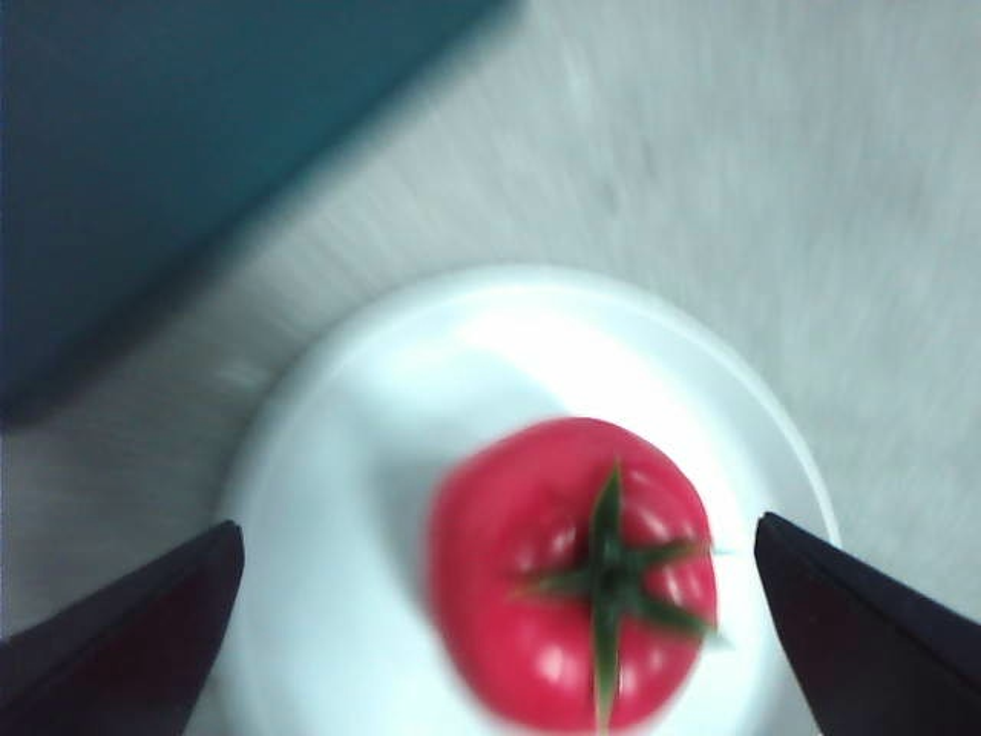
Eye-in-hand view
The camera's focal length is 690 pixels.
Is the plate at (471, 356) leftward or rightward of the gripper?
With respect to the fingers, the plate is located on the left.
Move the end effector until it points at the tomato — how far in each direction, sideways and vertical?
To aim the arm at the tomato, jog it 0.6 in right and 1.5 in down.
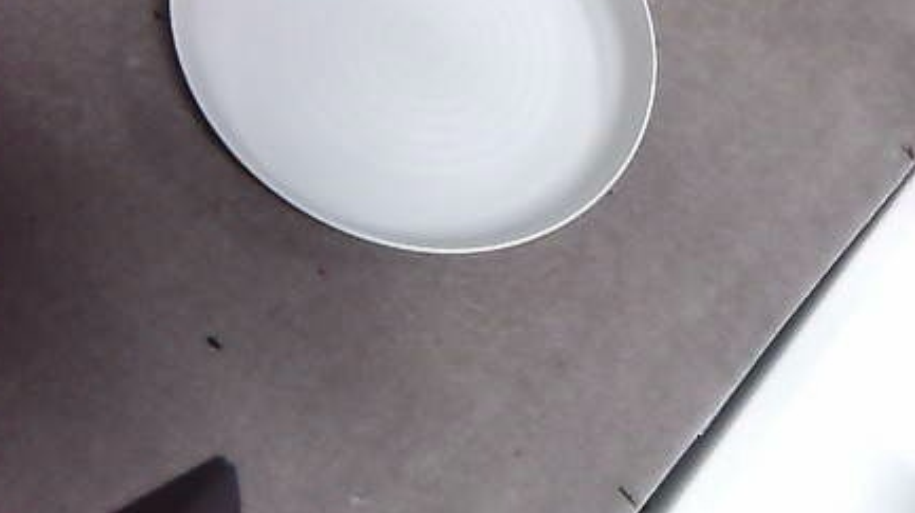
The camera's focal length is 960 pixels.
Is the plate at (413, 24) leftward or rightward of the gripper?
With respect to the fingers, the plate is located on the left.
